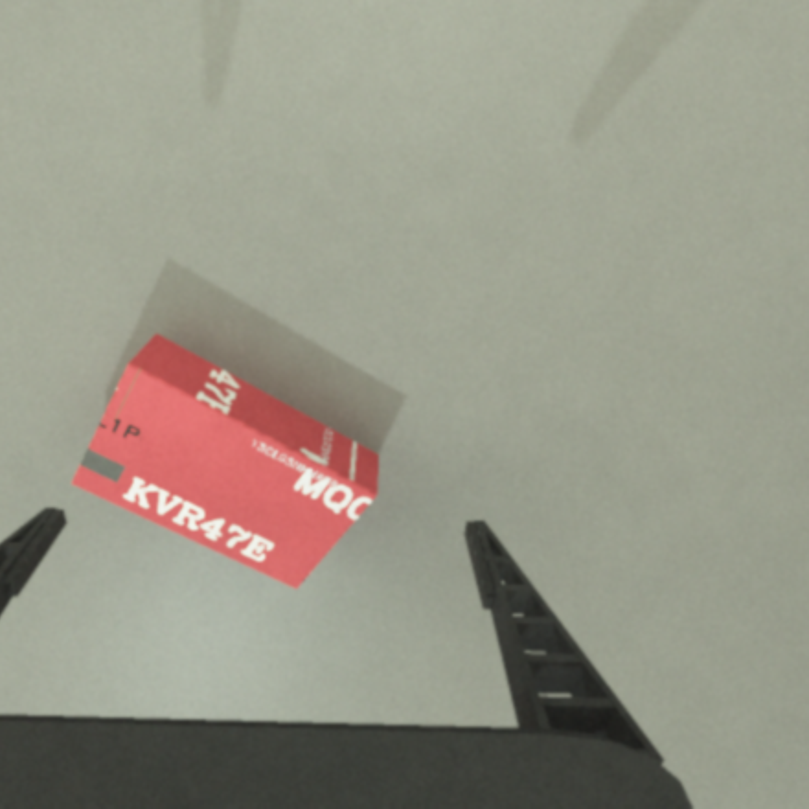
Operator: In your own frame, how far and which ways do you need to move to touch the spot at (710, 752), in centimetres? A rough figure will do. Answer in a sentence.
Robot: The spot at (710, 752) is 24 cm right, 25 cm down and 7 cm forward.
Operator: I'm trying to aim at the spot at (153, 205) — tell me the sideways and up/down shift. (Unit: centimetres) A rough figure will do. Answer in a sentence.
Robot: Shift 5 cm left and 7 cm up.
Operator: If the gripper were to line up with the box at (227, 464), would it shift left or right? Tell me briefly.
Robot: From what I can see, left.
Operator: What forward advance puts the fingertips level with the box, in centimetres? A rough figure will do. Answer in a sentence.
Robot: It's 6 cm.
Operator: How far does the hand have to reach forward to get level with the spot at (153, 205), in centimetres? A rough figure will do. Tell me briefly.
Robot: Something like 8 cm.
